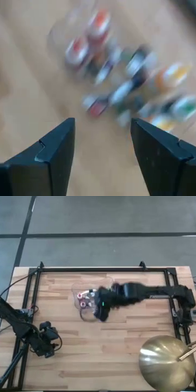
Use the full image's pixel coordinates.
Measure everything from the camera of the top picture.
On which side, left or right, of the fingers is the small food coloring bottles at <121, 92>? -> right
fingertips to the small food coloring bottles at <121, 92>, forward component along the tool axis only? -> around 0.244 metres
